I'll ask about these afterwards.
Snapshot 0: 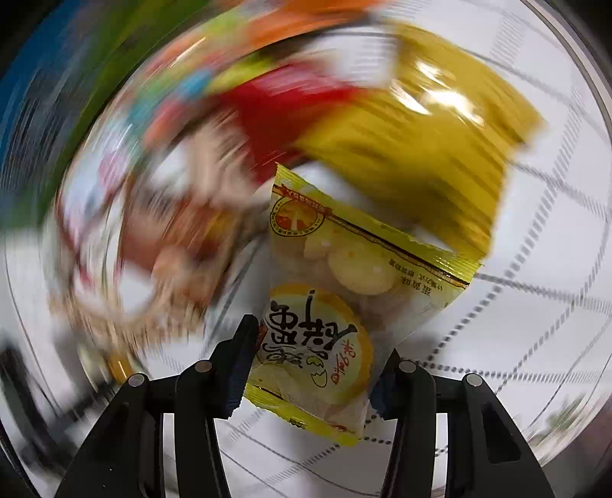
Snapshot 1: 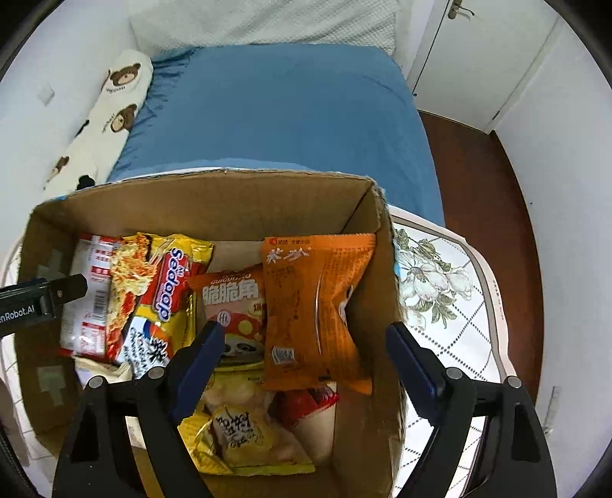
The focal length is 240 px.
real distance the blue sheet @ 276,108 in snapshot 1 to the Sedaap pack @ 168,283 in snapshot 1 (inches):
31
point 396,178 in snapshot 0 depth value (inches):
4
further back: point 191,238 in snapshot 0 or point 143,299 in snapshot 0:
point 143,299 in snapshot 0
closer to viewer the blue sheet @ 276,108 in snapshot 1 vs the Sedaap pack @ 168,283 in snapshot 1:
Sedaap pack
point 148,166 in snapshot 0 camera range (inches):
4
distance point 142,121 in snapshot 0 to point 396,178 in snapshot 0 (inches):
6
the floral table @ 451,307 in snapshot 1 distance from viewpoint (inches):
9
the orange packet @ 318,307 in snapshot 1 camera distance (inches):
5
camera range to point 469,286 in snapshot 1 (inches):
10
